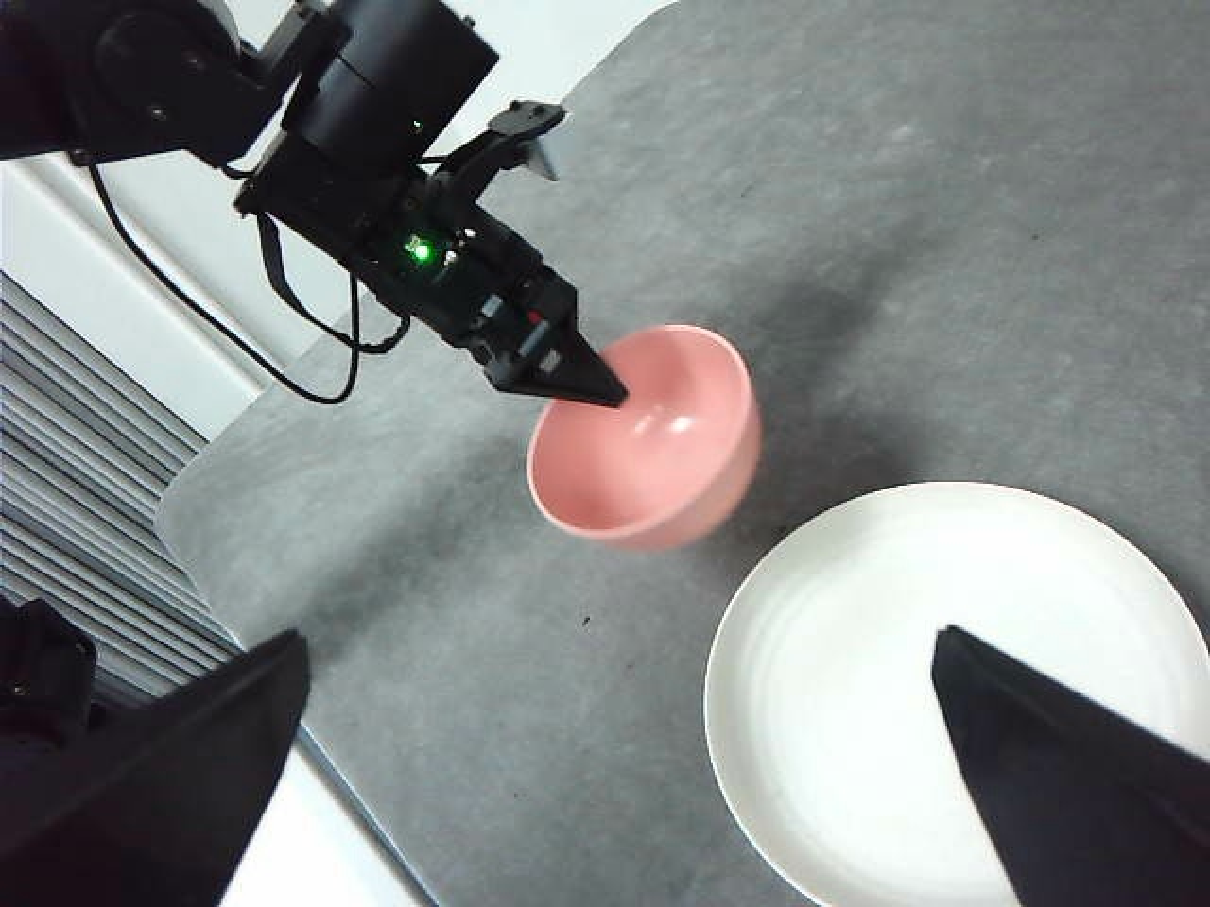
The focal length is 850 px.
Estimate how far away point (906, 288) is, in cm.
53.5
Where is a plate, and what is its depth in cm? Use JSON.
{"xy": [851, 690], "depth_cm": 38.7}
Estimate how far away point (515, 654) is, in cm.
49.1
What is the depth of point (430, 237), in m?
0.363
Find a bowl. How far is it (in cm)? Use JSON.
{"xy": [655, 462], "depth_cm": 46.1}
